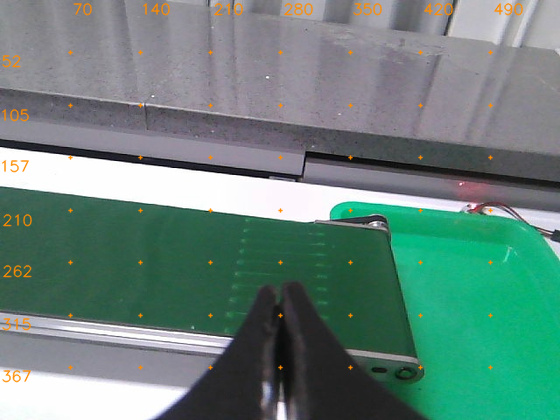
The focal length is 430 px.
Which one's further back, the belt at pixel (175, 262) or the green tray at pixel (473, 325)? The green tray.
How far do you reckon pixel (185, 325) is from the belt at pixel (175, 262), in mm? 66 mm.
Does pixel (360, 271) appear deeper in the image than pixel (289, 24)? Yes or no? No.
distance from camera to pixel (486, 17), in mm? 1017 mm.
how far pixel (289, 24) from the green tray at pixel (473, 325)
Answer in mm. 778 mm.
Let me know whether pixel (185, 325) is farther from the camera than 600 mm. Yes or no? No.
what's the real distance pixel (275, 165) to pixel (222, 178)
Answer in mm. 77 mm.
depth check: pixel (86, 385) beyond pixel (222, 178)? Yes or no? No.
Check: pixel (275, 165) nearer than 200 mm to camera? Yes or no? No.
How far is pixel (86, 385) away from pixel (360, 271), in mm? 247 mm.
